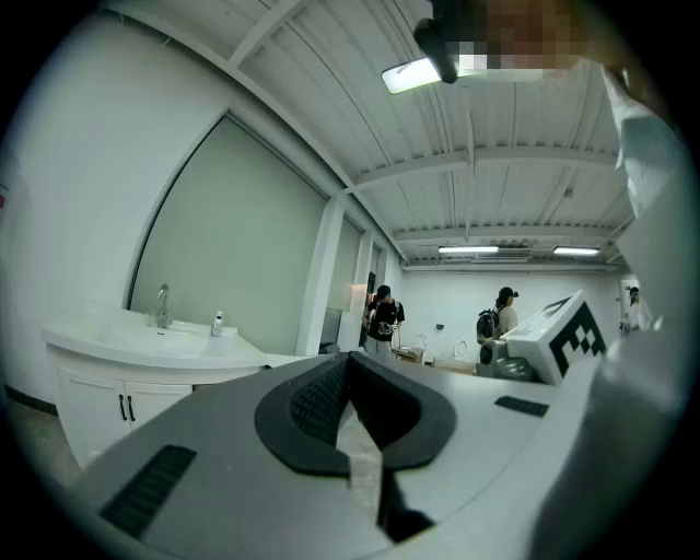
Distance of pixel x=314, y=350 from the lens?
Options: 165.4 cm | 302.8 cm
165.4 cm
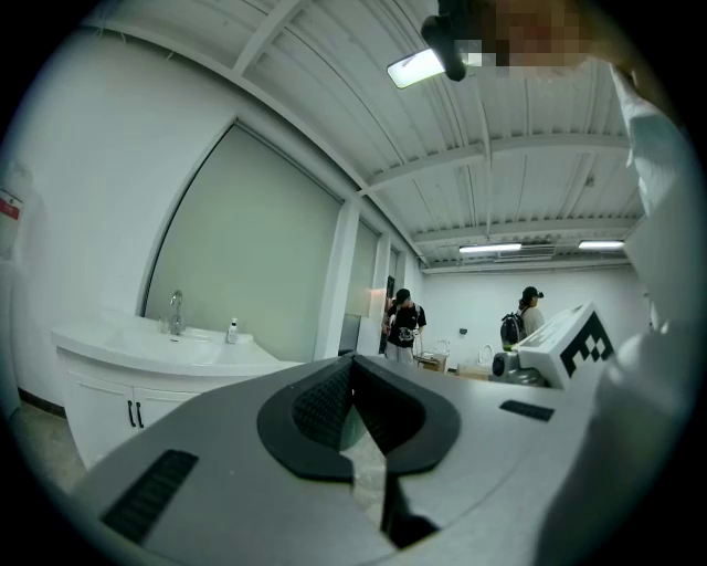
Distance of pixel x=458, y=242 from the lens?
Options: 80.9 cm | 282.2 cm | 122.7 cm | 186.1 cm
282.2 cm
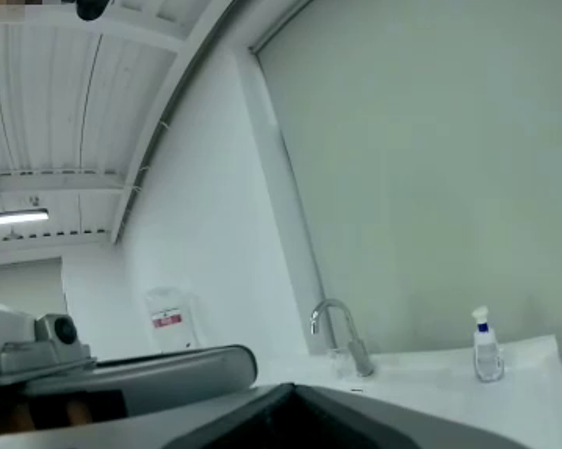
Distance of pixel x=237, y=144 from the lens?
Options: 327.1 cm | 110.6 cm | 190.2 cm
110.6 cm
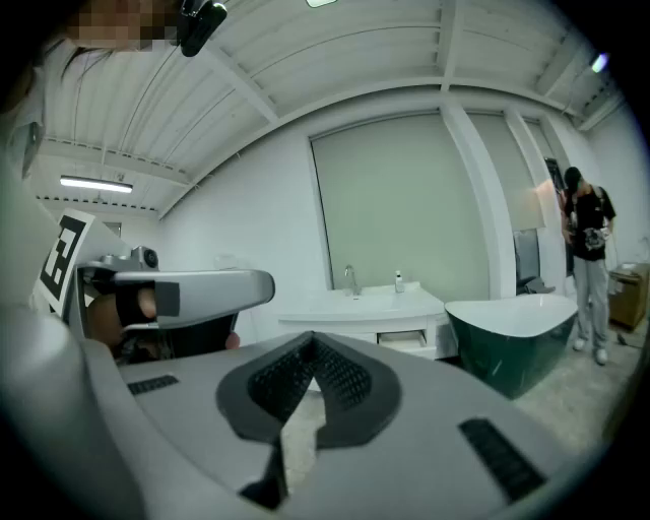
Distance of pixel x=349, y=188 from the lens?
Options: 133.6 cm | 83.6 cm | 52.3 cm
133.6 cm
